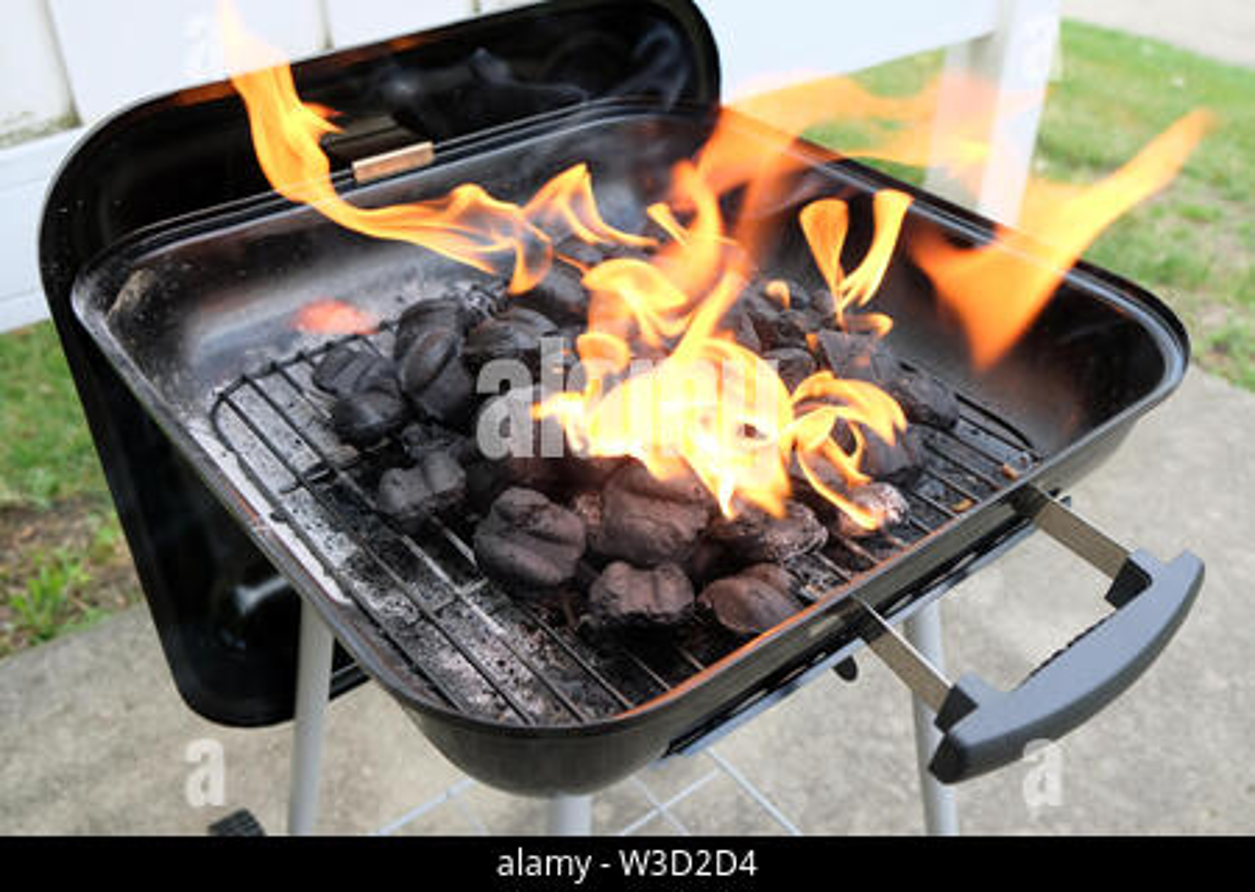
Q1. Depth to the metal grill grate, please.
A1. Approx. 29.7 inches.

